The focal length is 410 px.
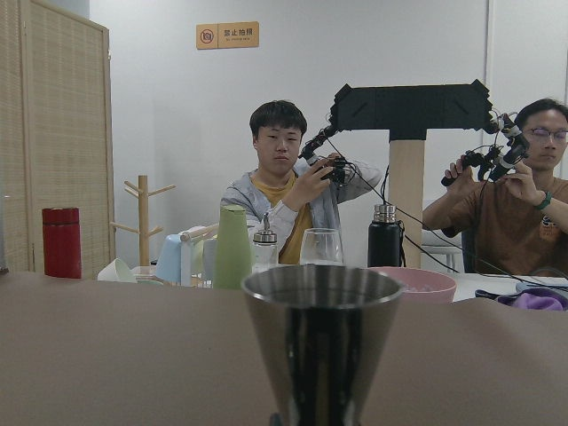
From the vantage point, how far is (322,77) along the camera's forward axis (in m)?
2.476

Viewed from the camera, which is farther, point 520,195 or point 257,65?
point 257,65

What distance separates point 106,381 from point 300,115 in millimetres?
1135

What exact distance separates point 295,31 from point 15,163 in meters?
1.708

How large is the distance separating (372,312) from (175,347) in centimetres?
33.8

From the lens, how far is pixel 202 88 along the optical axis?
2.600 meters

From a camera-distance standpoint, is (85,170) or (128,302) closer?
(128,302)

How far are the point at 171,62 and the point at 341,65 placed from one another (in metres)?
1.071

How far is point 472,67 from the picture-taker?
2334mm

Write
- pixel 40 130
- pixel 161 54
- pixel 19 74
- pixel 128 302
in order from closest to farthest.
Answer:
pixel 128 302
pixel 19 74
pixel 40 130
pixel 161 54

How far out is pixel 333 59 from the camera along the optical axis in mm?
2458

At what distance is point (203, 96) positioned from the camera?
2.602 metres

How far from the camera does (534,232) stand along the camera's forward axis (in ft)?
4.760

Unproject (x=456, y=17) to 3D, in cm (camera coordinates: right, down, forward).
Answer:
(97.2, -112.0, 232.5)

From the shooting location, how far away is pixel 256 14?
8.227 ft

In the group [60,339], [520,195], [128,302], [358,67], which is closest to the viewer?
[60,339]

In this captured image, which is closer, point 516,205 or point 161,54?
point 516,205

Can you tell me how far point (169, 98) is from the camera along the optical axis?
2.645m

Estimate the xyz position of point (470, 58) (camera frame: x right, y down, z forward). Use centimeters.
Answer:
(105.5, -89.1, 233.2)

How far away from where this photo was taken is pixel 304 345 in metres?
0.158

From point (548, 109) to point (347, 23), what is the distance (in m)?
1.340

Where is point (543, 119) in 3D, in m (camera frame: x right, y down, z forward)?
(0.929, -0.345, 1.475)

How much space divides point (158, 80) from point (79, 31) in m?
0.956
